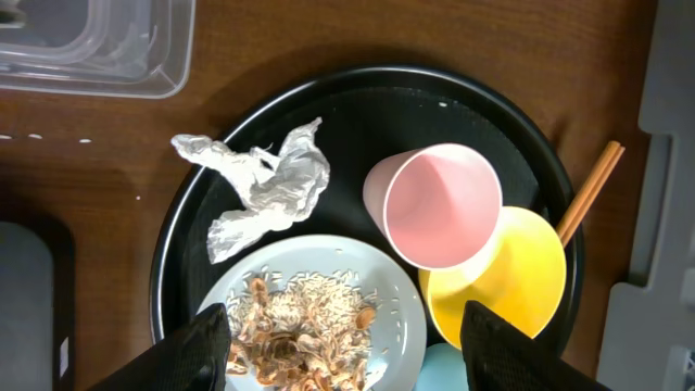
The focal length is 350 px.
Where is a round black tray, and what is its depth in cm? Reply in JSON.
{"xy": [392, 109], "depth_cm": 28.3}
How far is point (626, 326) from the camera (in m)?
0.345
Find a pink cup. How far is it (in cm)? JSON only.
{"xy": [432, 190], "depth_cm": 27.1}
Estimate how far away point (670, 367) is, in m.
0.310
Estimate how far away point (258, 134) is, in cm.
26.1
